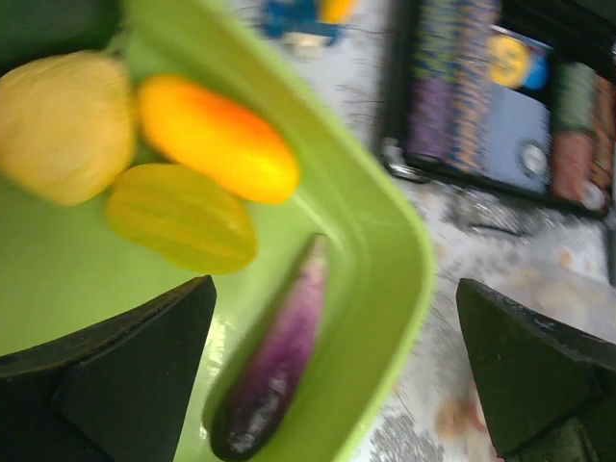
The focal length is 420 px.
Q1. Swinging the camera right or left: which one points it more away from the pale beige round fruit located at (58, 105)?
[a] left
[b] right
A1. [b]

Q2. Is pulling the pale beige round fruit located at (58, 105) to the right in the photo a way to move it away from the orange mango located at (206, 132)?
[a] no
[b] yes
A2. [a]

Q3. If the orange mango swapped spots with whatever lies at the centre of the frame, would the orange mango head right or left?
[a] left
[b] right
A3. [b]

